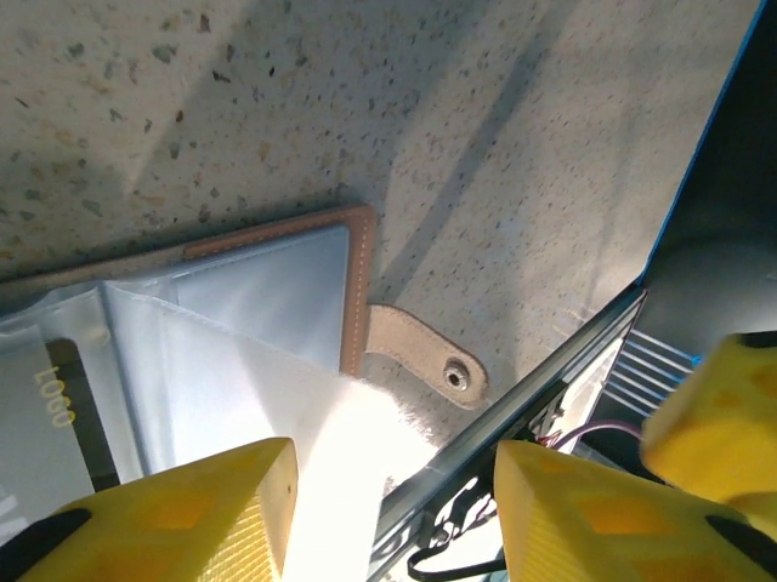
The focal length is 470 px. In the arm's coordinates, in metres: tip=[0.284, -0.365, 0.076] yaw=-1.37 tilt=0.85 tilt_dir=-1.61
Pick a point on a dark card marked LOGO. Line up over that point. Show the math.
Dark card marked LOGO: pixel (86, 414)
Spot straight below the gripper: (243, 338)
Offset right in the picture ≈ -0.038 m
Offset up in the picture ≈ 0.005 m (measured in the arm's xy plane; from this camera angle, the point appears below the landing spot)
Picture right, in the arm's axes = (cos(yaw), sin(yaw)) = (cos(-1.37), sin(-1.37)) = (0.199, -0.980)
Picture up, in the arm's axes = (-sin(yaw), cos(yaw)) = (0.980, 0.199)
Move = offset right × picture right + offset up × picture up = -0.038 × (0.199, -0.980) + 0.005 × (0.980, 0.199) = (-0.003, 0.038) m
New position = tip + move = (0.284, -0.365) + (-0.003, 0.038) = (0.281, -0.327) m
Length of the move = √((-0.003)² + 0.038²) = 0.038 m
Lined up before moving (within 0.02 m)? 0.038 ≥ 0.02, so no
